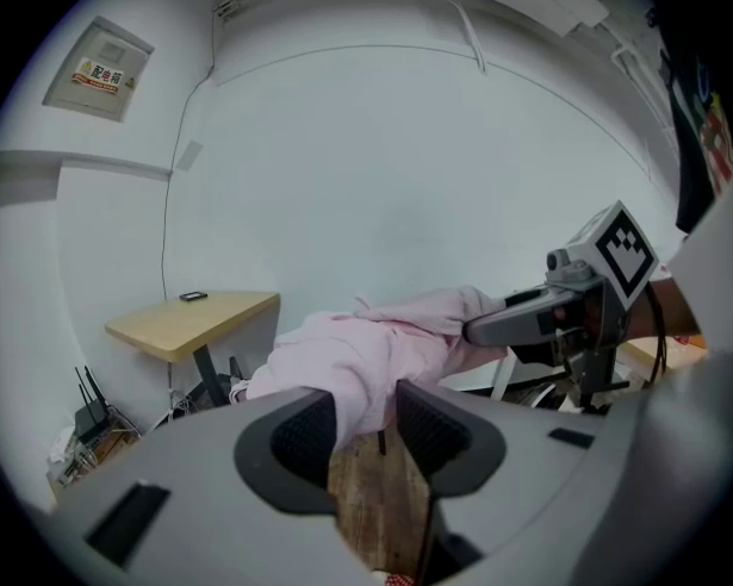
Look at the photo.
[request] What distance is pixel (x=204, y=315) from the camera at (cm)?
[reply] 50.5 cm
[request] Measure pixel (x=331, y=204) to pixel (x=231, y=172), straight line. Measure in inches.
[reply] 23.5 in
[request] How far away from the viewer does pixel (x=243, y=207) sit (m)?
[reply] 0.749 m
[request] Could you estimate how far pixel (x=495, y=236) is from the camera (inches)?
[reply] 28.6 in
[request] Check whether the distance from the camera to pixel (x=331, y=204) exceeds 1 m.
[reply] no
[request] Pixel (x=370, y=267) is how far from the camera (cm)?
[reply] 79.3 cm
